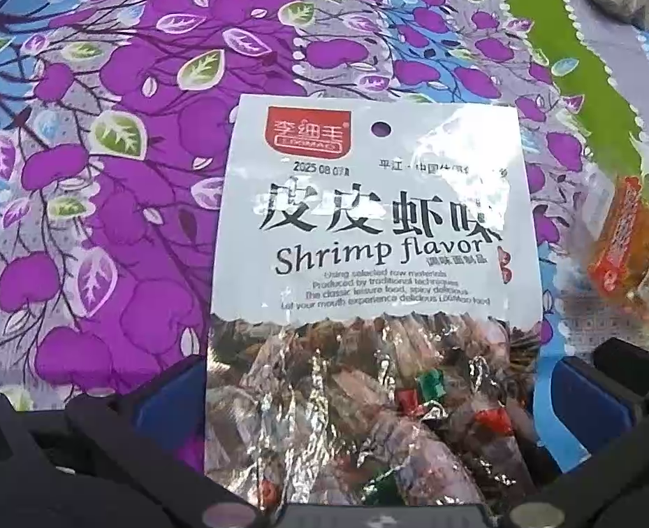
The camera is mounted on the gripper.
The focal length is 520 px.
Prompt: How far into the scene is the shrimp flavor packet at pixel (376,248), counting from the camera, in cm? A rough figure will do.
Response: 17 cm.

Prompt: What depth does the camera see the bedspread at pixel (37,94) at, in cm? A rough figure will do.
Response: 18 cm.

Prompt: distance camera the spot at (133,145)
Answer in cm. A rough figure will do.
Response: 18 cm.

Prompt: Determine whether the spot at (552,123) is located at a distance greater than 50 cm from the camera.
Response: No.

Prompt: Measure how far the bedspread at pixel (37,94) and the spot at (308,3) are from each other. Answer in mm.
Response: 138 mm.

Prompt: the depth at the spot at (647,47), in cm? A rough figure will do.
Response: 29 cm.

